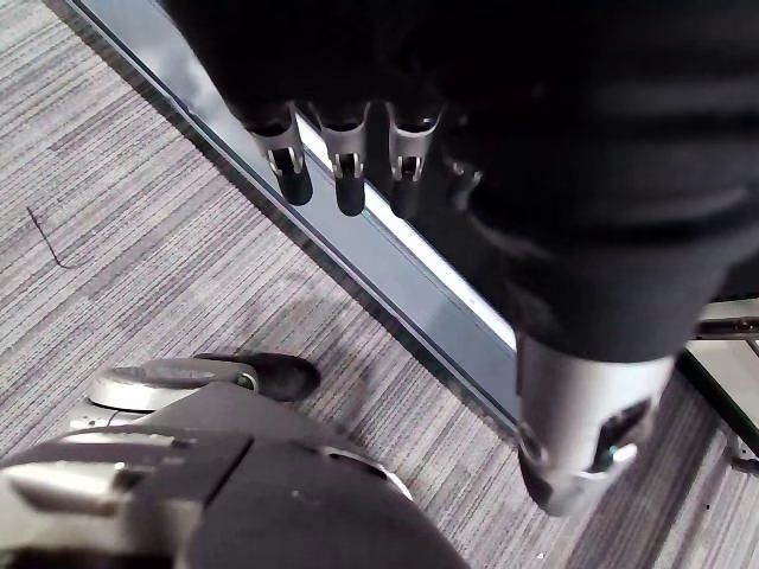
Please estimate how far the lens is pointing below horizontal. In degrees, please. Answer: 74 deg
